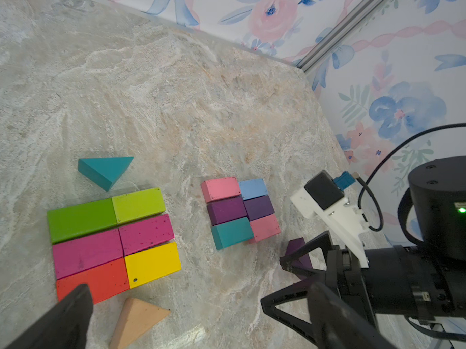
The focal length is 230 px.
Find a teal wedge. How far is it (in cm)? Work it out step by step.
Pixel: (107, 170)
Endpoints: (105, 157), (106, 191)
Size in the image = sqrt((106 - 105)^2 + (191 - 157)^2) = 34 px
Real size ≈ 3.7 cm
Depth = focal length * real size / size in the image = 230 * 3.7 / 34 = 25.0 cm
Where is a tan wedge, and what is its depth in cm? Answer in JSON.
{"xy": [137, 321], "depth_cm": 20.6}
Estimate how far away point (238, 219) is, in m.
0.332
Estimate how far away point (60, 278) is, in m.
0.203
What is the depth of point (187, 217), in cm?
30.7
